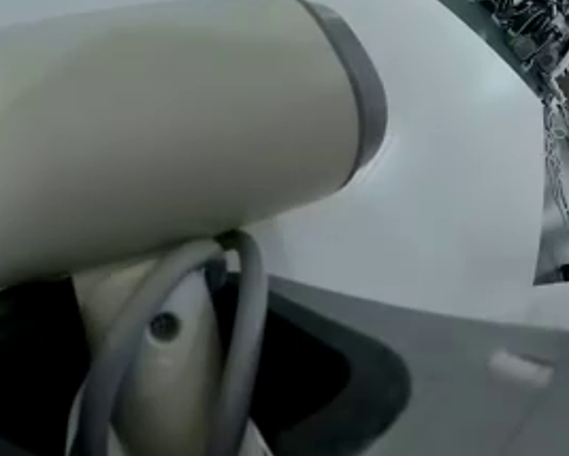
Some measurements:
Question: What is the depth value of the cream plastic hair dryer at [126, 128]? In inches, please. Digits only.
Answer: 2.1

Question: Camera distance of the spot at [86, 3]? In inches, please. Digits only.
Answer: 4.9

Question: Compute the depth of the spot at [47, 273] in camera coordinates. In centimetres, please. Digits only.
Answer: 6.2

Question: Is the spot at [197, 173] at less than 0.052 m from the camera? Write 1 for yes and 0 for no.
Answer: 0

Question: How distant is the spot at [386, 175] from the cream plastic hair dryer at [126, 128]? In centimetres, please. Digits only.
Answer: 15.3

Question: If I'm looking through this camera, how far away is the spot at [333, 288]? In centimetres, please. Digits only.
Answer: 14.8

